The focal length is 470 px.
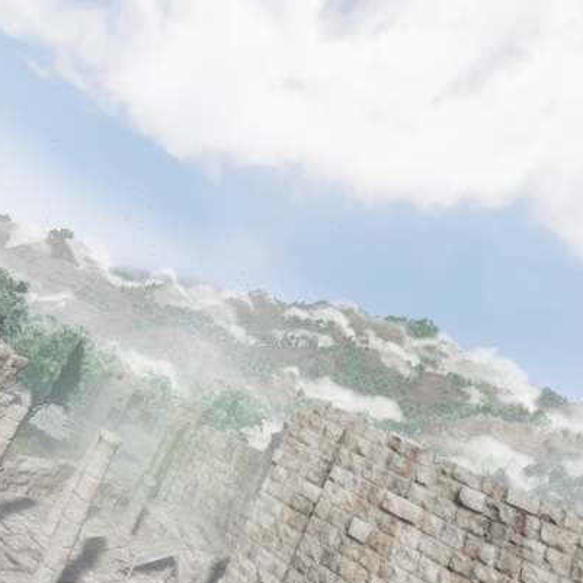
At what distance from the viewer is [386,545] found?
34.0 ft

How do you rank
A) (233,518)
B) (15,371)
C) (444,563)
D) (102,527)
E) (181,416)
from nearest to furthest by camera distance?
1. (444,563)
2. (15,371)
3. (102,527)
4. (233,518)
5. (181,416)

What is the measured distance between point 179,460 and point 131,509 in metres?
5.70

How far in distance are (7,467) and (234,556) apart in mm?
9100

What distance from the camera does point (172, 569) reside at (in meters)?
15.6

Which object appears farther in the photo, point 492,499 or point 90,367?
point 90,367

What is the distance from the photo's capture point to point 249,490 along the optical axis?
106 ft

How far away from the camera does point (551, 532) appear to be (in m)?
9.77

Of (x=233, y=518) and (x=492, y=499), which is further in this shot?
(x=233, y=518)

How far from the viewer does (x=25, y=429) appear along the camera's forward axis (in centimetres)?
3369

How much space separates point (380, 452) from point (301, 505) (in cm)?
218

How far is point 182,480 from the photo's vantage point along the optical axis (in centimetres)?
2248

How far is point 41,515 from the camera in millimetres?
14638

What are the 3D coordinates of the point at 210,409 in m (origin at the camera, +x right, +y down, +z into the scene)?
(-4.47, 6.31, 24.25)

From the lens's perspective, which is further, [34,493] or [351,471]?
[34,493]

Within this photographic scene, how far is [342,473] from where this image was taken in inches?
442

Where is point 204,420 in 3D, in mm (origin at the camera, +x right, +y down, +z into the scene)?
(-4724, 6858, 23961)

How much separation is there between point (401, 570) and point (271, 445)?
211ft

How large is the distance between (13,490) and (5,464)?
3.96ft

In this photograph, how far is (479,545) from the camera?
997 centimetres

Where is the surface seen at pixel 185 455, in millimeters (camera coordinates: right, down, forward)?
(-5515, 8399, 23019)

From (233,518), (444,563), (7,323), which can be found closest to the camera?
(444,563)

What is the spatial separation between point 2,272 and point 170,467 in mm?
34249
